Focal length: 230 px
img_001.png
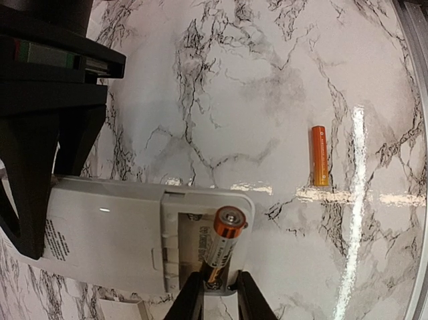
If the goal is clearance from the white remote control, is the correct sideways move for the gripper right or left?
right
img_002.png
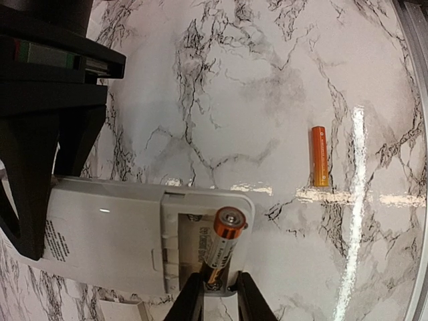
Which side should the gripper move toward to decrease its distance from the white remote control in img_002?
left
